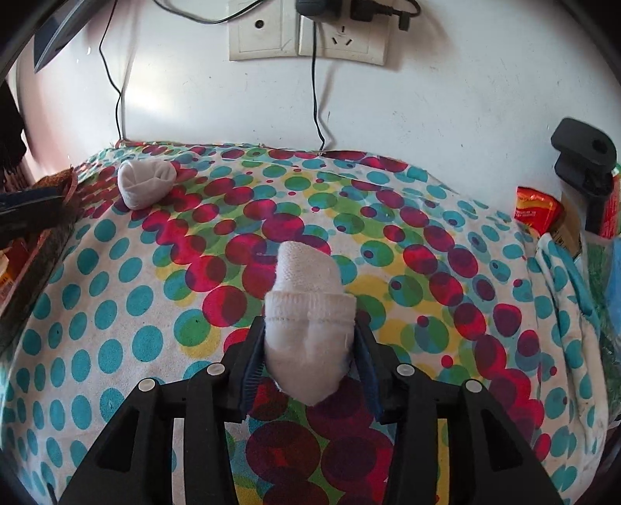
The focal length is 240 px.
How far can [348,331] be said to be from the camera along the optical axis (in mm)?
99

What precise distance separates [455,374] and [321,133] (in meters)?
0.260

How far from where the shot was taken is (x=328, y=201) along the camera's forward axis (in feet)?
0.659

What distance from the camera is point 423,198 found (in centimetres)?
21.3

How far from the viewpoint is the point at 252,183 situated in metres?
0.217

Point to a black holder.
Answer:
(586, 167)

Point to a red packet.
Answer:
(538, 209)

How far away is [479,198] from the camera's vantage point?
227mm

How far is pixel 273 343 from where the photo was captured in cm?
9.4

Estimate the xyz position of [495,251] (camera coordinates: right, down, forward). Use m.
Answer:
(0.174, -0.011, 0.174)

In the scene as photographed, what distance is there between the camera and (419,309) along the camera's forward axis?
138 mm

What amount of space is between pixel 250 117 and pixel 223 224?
16.3 cm

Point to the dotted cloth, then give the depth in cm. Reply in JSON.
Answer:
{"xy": [116, 310], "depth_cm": 12.6}

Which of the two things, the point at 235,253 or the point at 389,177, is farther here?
the point at 389,177

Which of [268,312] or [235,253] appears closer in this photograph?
[268,312]

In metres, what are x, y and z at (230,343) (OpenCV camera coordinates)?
(-0.044, 0.044, 0.121)

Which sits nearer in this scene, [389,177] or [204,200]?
[204,200]

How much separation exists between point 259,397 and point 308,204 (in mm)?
151

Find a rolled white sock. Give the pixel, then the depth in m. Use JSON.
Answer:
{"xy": [310, 310], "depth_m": 0.098}

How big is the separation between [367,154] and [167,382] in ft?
0.907

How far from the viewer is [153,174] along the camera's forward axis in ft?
0.569
